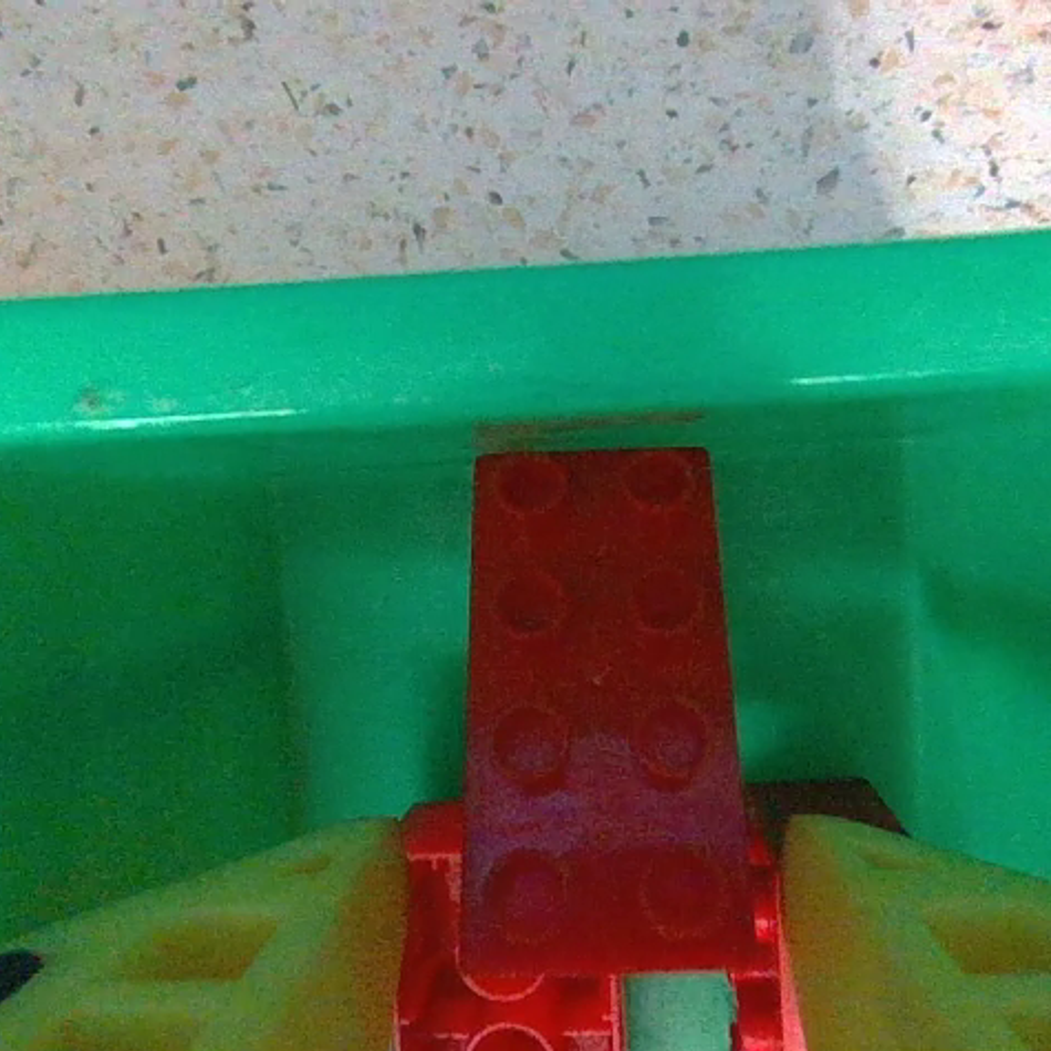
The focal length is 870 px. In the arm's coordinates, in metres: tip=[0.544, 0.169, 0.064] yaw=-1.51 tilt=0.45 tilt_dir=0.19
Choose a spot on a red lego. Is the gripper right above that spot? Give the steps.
Red lego: at (600, 684)
Going straight down, the gripper lands at: (593, 861)
Gap right in the picture ≈ 0.000 m
Gap up in the picture ≈ 0.020 m
Picture right, in the arm's axes = (cos(yaw), sin(yaw)) = (cos(-1.51), sin(-1.51)) = (0.061, -0.998)
Picture up, in the arm's axes = (-sin(yaw), cos(yaw)) = (0.998, 0.061)
Move = gap right × picture right + gap up × picture up = 0.000 × (0.061, -0.998) + 0.020 × (0.998, 0.061) = (0.020, 0.001) m
Goal = tip + move = (0.544, 0.169) + (0.020, 0.001) = (0.564, 0.170) m
Distance to move = √(0.020² + 0.001²) = 0.02002 m
Lined up (within 0.02 m)? 0.02002 ≥ 0.02, so no
